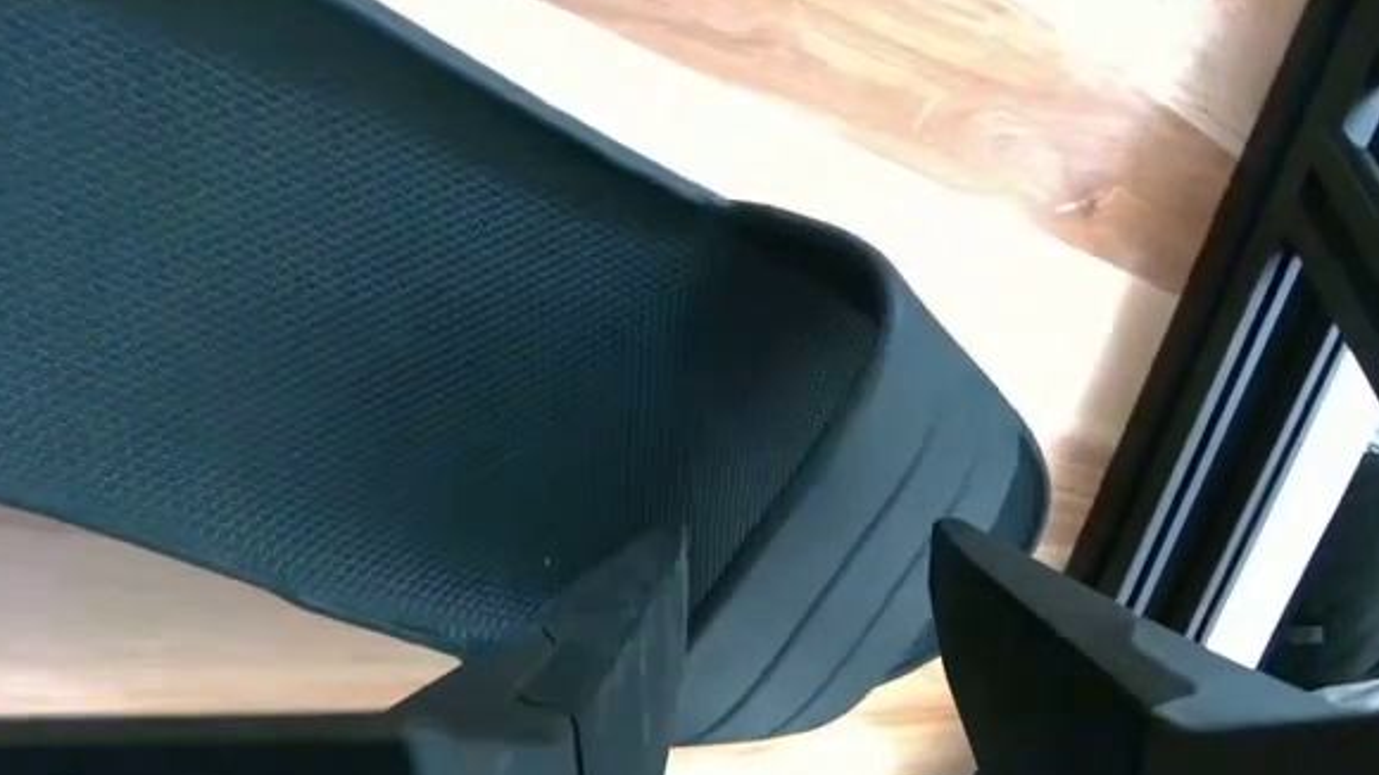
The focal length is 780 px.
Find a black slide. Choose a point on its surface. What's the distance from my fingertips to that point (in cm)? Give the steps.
Where the fingertips would meet: at (822, 553), depth ~ 10.9 cm
Black slide: at (395, 350), depth ~ 12.4 cm
Ahead = object depth - fingertip depth = 12.4 - 10.9 = 1.5 cm
Right of the fingertips ~ -6.7 cm
Down from the fingertips ~ -3.0 cm
Total distance = sqrt(ahead**2 + right**2 + down**2) = sqrt(1.5**2 + (-6.7)**2 + (-3.0)**2) = 7.5 cm
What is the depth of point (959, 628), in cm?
9.4
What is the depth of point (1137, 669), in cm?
6.5
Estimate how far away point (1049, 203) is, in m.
0.200
